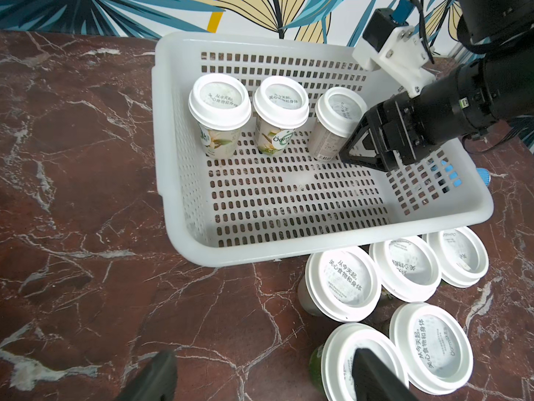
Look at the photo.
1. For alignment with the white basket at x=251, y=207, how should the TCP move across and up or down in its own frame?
Left by 16 mm, down by 45 mm
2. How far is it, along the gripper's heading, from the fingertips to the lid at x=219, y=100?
265 mm
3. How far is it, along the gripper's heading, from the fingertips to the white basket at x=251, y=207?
232 mm
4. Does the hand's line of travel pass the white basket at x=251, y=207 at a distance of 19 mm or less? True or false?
False
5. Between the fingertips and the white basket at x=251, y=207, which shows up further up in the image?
The white basket at x=251, y=207
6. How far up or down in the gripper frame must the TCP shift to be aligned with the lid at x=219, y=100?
Up by 73 mm
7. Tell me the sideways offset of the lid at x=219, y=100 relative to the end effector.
Left by 54 mm
